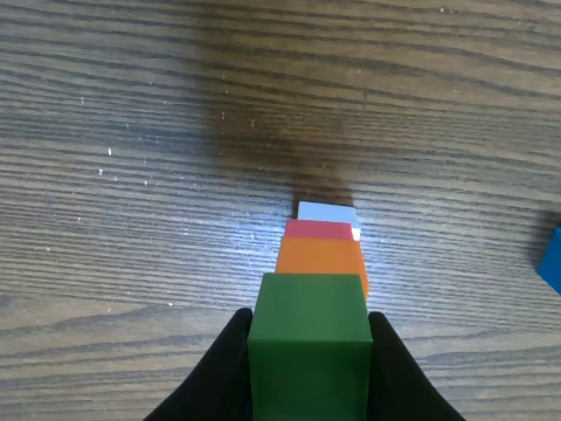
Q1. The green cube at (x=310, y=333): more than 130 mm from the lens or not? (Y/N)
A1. N

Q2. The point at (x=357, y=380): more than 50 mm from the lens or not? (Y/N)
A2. Y

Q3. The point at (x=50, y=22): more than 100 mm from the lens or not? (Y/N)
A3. Y

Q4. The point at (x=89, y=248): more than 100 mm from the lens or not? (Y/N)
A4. Y

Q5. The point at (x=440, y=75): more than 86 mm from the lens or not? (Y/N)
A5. Y

